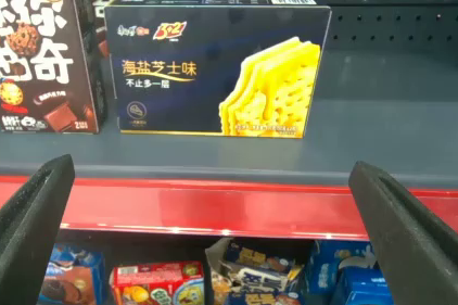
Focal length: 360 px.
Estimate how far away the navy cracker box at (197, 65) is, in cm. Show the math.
True size ≈ 15.6 cm
Opposite edges: (110, 63), (318, 70)
Size in pixels = √((318 - 110)² + (70 - 63)²) = 208 px
Depth = focal length · true size / size in pixels = 360 · 15.6 / 208 = 27.0 cm
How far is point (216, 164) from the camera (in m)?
0.261
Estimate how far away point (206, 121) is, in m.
0.293
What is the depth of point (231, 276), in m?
0.502
